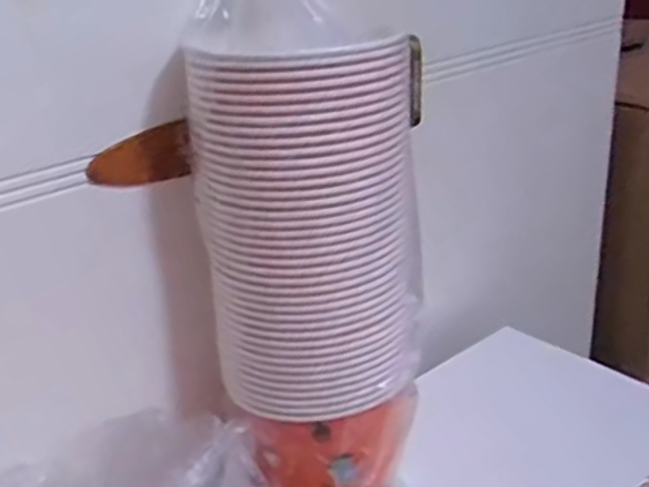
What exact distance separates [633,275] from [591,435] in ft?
1.048

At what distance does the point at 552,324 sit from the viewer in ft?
4.795

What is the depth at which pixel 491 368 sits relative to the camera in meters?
1.082

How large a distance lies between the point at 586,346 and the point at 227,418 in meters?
0.861

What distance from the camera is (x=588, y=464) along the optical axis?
1031 millimetres

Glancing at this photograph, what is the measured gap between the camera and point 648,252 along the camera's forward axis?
1.188 meters

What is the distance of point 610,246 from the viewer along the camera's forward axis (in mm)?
1204

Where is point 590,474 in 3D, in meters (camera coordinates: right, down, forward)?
(0.346, 0.300, 1.035)

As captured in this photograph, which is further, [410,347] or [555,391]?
[555,391]

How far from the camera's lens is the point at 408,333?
25.71 inches

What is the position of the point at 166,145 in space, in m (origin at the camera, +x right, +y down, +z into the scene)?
(-0.137, -0.085, 0.663)

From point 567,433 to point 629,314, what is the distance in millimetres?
332

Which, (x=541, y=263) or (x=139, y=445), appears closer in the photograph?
(x=139, y=445)

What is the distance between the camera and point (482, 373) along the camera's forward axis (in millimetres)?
1097

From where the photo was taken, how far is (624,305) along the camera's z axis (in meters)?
1.273

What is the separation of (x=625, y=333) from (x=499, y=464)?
1.127 feet

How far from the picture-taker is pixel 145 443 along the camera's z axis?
2.087 feet

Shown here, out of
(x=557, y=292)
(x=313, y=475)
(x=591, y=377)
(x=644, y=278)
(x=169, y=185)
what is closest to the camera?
(x=169, y=185)

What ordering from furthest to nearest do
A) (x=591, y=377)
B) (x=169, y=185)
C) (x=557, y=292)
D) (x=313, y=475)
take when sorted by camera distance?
(x=557, y=292) > (x=591, y=377) > (x=313, y=475) > (x=169, y=185)

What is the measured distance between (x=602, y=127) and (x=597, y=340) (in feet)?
1.239

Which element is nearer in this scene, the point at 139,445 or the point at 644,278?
the point at 139,445

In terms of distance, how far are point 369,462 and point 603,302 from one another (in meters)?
0.758

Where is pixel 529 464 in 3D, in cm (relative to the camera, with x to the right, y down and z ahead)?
(28.4, 30.6, 109.8)
